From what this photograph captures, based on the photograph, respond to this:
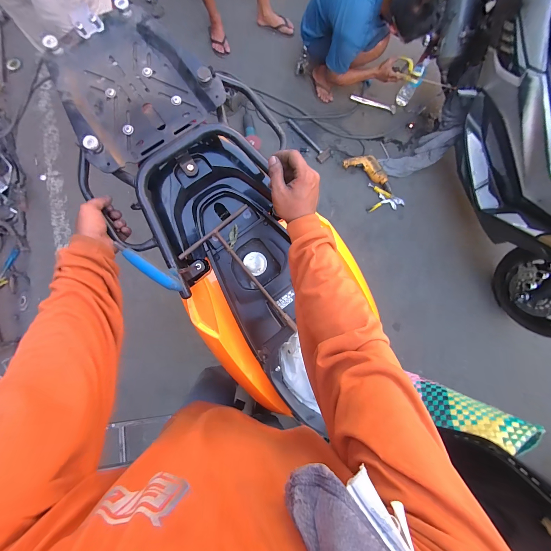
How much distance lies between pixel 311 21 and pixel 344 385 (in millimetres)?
1569

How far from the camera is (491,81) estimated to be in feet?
3.29

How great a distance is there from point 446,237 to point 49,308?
5.248 ft

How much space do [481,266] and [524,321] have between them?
33.7cm

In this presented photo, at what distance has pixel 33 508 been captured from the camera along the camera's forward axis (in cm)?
18.2

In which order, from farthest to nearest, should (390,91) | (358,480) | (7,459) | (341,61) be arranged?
1. (390,91)
2. (341,61)
3. (7,459)
4. (358,480)

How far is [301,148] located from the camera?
140.9 cm

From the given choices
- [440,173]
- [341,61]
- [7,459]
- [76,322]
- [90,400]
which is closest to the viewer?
[7,459]

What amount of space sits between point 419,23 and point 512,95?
1.494 ft

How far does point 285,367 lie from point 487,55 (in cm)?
139.7

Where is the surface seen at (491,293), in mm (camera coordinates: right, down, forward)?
(1162, 97, 1342)

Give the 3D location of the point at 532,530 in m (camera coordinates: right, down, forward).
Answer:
(0.412, 0.409, 0.400)

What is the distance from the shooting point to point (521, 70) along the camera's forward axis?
882 millimetres

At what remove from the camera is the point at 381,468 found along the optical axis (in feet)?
0.69

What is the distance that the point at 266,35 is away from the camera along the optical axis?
56.87 inches

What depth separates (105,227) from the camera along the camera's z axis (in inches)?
17.07

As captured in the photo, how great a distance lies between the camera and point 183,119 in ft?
1.48

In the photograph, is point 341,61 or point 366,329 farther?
point 341,61

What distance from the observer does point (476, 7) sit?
3.362 ft

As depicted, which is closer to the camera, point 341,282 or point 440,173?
point 341,282

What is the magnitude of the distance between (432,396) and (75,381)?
0.93 meters

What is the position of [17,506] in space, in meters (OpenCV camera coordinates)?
(-0.183, 0.164, 0.177)
